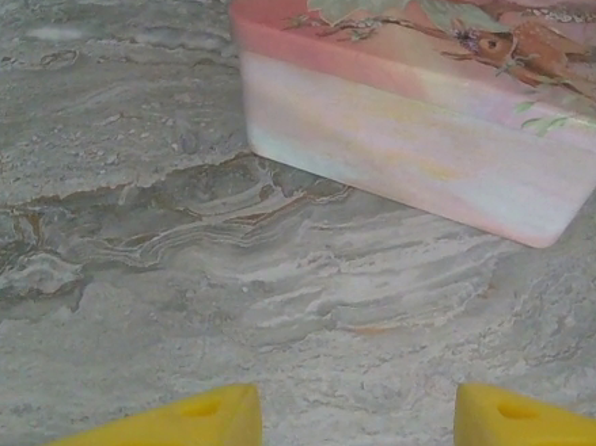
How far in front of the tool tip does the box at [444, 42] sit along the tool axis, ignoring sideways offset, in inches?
6.3 in or so.

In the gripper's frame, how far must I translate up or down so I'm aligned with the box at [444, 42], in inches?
It's 1.5 in up.

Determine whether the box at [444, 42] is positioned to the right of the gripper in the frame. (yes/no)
Yes

